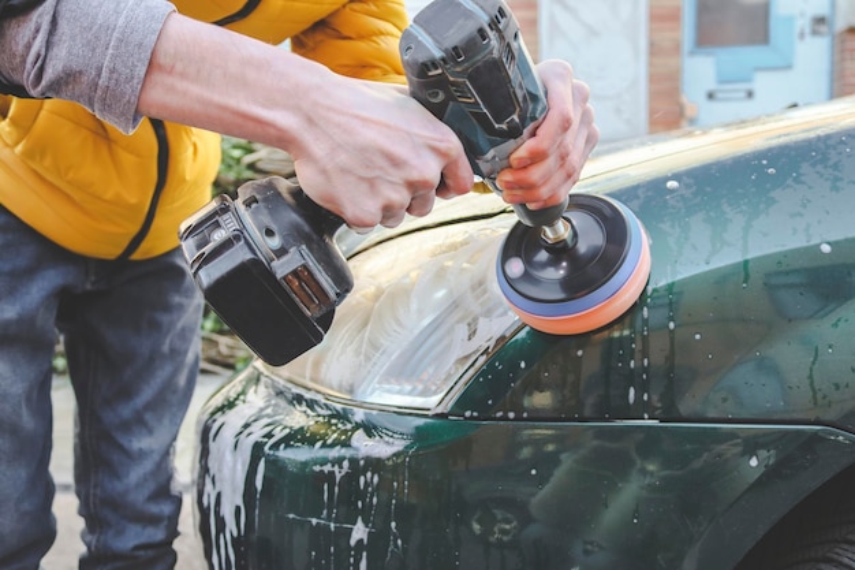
> how far the drill battery pack near 268,267 from the point at 29,116
37.5 cm
> how far the point at 421,421 from the point at 307,297
16.6 cm
> What distance separates the drill battery pack from the camera?
98.5 cm
> Hey, which is nearer the camera, the point at 29,116 or the point at 307,297?
the point at 307,297
> What is the distance between the camera and the point at 167,185?
133.9 cm
> Please report the distance between the lens and the point at 421,421.
111.2 cm
